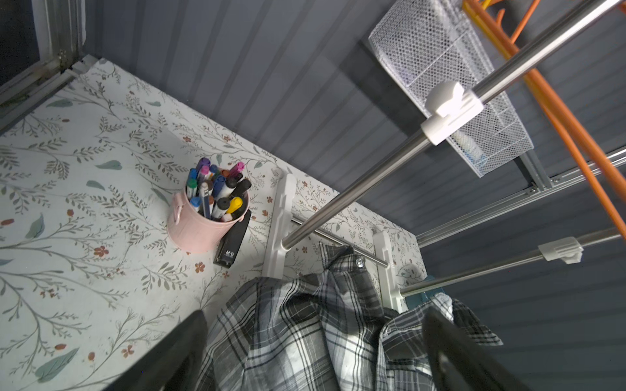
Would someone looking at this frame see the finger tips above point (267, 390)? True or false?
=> True
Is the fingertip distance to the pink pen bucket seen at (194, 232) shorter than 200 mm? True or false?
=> False
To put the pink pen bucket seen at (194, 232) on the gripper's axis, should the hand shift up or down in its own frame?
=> Down
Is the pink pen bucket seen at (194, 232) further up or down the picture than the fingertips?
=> Up
